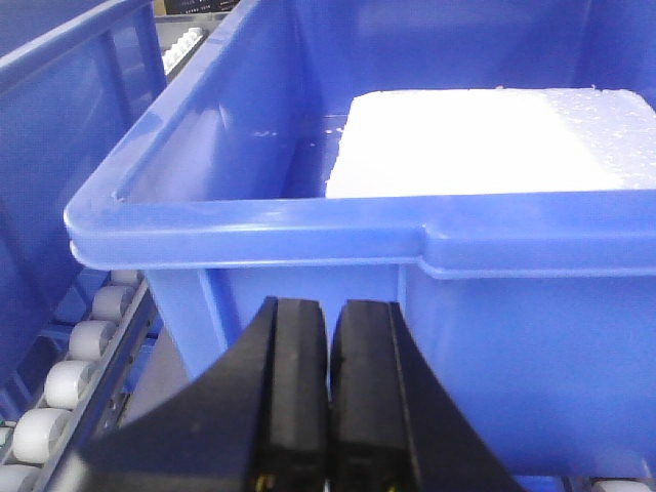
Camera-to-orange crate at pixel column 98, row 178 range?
No orange crate in view, so I can't say.
